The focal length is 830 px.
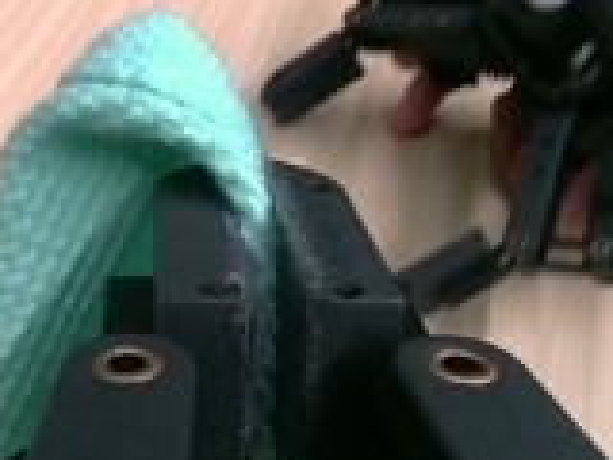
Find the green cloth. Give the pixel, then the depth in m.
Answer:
[124,182], 0.113 m

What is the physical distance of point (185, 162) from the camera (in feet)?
0.368

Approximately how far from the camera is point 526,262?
266 millimetres

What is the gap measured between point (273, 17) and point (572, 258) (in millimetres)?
183

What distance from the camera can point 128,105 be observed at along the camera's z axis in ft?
0.329

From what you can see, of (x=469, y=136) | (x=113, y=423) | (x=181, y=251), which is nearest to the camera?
(x=113, y=423)

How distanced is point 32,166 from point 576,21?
19.8 centimetres

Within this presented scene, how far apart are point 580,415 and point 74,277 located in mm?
221

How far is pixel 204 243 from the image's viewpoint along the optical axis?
89 millimetres

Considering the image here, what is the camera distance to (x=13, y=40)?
1.038ft

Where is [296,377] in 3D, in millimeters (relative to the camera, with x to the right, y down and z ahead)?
(-1, 15, 85)

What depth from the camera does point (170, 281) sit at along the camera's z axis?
0.082 meters

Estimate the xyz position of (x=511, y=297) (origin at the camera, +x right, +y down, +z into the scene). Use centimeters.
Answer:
(7.2, 2.4, 31.7)

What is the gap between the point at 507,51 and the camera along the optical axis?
0.943 feet

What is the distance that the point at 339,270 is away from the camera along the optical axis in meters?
0.086

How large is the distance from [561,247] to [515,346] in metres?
0.047

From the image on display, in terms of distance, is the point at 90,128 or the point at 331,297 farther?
the point at 90,128

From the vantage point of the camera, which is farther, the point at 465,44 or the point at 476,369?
the point at 465,44
